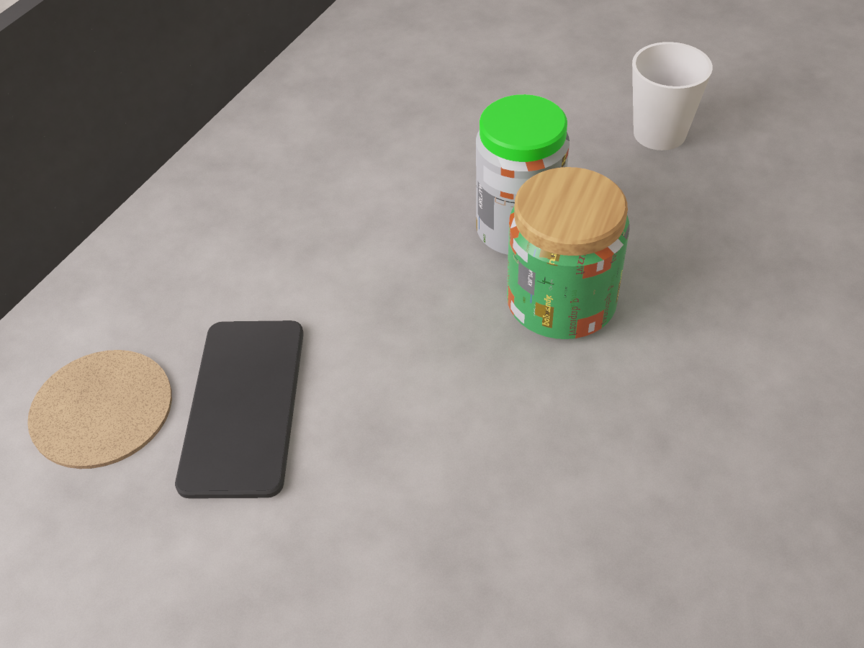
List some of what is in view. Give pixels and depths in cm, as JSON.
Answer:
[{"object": "cup", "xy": [663, 104], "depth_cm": 81.5}, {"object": "jar", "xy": [514, 158], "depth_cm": 70.1}]

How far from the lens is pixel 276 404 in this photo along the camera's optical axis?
0.69 meters

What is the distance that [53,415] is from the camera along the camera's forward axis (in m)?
0.69

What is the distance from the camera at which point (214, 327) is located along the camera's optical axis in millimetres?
736

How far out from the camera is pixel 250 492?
64.1 cm

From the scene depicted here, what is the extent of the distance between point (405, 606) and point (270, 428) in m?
0.16

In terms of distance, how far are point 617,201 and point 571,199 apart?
0.03m

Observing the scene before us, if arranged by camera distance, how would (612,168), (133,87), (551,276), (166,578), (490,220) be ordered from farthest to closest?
(133,87), (612,168), (490,220), (551,276), (166,578)

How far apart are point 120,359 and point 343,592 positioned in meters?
0.26

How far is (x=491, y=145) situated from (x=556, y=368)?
0.570 feet

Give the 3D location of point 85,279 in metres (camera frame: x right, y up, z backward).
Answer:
(-0.288, 0.037, -0.787)

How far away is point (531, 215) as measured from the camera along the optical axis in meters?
0.66

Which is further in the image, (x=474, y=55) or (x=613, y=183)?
(x=474, y=55)

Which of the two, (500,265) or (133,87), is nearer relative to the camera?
(500,265)

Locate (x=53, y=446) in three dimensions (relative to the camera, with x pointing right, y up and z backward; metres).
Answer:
(-0.270, -0.087, -0.676)

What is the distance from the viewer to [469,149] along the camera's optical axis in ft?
2.87

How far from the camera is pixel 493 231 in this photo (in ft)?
2.51

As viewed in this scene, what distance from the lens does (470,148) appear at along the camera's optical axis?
0.88 meters
